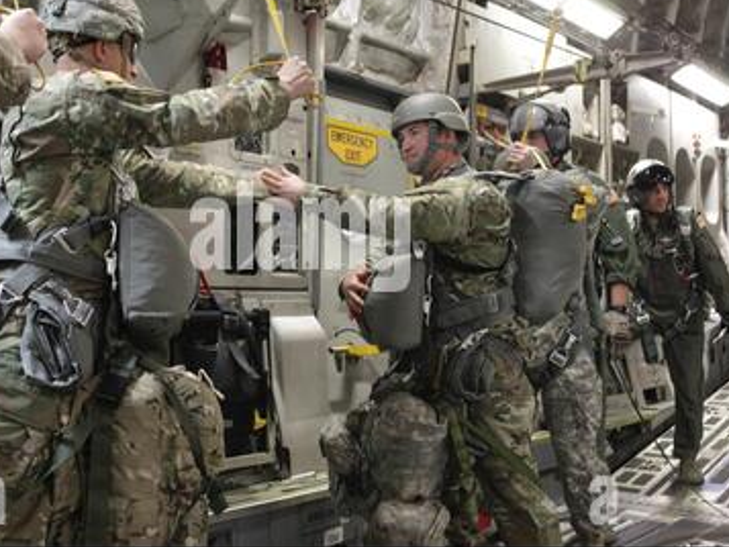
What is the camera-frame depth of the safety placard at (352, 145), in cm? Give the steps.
Edges: (325, 125), (387, 137)
True span across the view ≈ 37.0 cm
Span in the image = √((387 − 325)² + (137 − 125)²) = 63 px
Focal length ≈ 810 px
Distance = focal length × true span / span in the image = 810 × 37.0 / 63 = 475.7 cm
